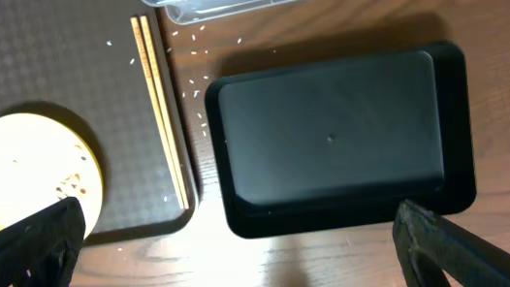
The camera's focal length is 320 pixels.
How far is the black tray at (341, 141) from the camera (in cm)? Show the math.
Real size ≈ 27.6 cm
Edges: (217, 164), (470, 124)
Apparent size = sqrt((470 - 217)^2 + (164 - 124)^2) = 256 px
Depth = focal length * real size / apparent size = 320 * 27.6 / 256 = 34.5 cm
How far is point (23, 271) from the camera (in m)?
0.07
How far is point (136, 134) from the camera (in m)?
0.39
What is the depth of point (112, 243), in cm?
41.5
